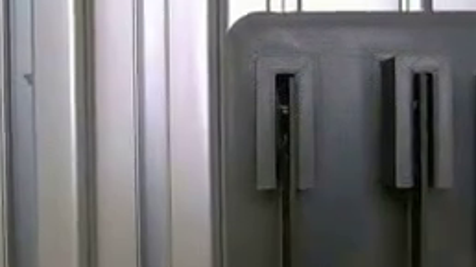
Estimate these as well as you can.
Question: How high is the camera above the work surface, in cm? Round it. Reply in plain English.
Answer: The camera is at 22 cm.

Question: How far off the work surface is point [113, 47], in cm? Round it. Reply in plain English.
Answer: It's 0 cm up.

